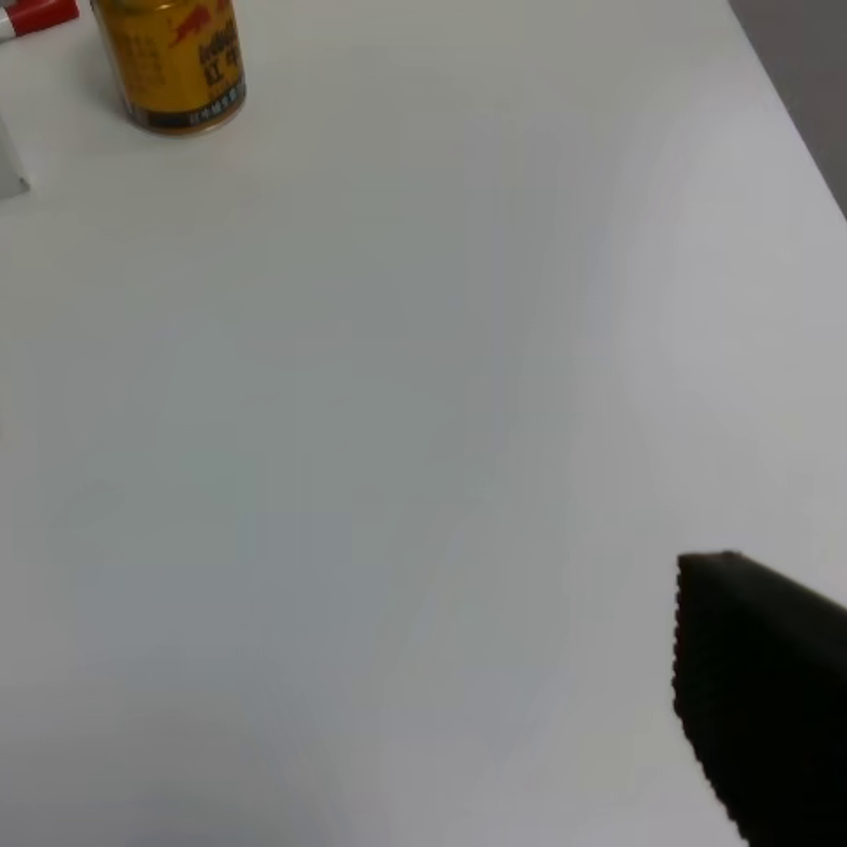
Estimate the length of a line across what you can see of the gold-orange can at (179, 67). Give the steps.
Actual size ≈ 6.6 cm
Opposite edges: (113, 67), (242, 67)
Apparent size = 242 − 113 = 129 px
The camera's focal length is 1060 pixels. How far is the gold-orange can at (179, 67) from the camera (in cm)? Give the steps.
Depth = focal length × actual size ÷ apparent size = 1060 × 6.6 ÷ 129 = 54.2 cm
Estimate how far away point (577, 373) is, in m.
0.446
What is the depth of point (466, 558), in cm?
39.5
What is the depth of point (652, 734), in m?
0.349
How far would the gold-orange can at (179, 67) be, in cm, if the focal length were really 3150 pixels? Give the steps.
Depth = focal length × actual size ÷ apparent size = 3150 × 6.6 ÷ 129 = 161.2 cm
